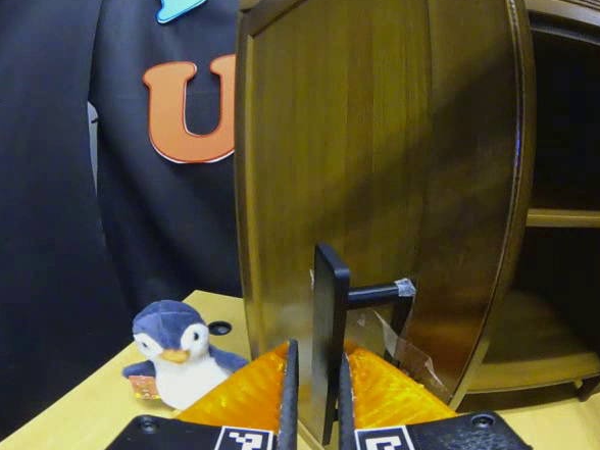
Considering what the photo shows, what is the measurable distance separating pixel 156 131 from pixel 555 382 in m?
0.964

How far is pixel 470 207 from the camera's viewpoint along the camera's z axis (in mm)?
107

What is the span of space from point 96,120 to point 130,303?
1.911ft

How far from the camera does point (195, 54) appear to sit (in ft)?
2.169

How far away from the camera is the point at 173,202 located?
0.789 m

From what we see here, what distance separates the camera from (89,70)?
60.3 cm

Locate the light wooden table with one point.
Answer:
(80, 432)

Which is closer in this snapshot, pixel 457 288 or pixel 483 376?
pixel 457 288

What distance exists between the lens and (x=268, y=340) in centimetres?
34.0

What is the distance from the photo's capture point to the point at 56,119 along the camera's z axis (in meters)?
0.572

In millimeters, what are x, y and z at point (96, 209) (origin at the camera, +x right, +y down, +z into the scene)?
(-512, -33, 707)

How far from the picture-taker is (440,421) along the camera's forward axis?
6.8 centimetres

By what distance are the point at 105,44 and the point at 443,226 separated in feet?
3.063

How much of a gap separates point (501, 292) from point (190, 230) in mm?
797

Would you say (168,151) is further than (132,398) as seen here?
Yes

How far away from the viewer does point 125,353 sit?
1.659 feet

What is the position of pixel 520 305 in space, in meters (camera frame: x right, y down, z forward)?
(0.397, 0.177, 0.481)
